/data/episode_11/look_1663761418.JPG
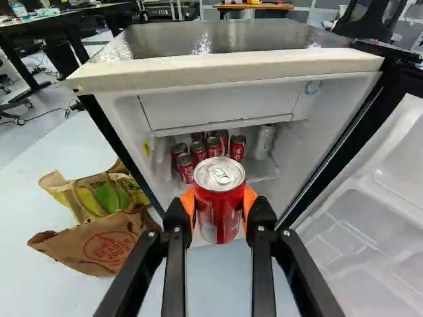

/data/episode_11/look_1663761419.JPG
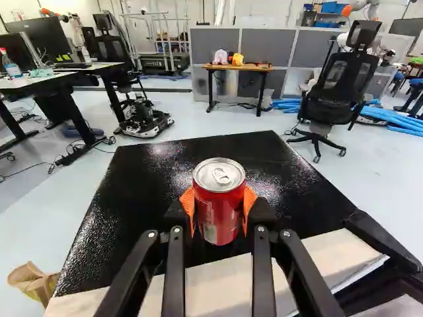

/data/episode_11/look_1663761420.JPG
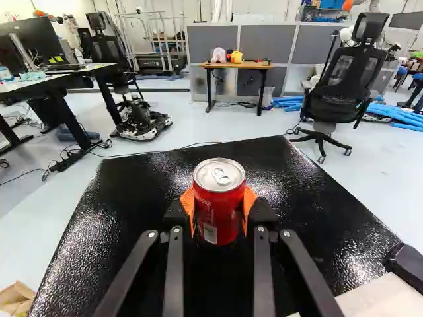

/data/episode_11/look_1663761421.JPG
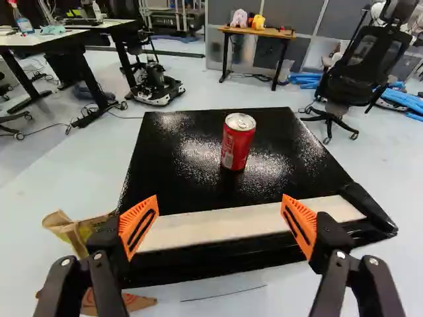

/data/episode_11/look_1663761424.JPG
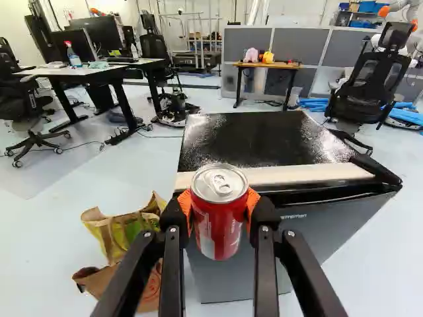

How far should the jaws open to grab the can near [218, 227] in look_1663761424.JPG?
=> Maybe 47 mm.
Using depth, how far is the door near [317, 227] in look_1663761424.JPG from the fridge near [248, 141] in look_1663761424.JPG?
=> About 275 mm.
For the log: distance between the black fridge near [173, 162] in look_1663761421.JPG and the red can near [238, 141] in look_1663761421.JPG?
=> ~151 mm
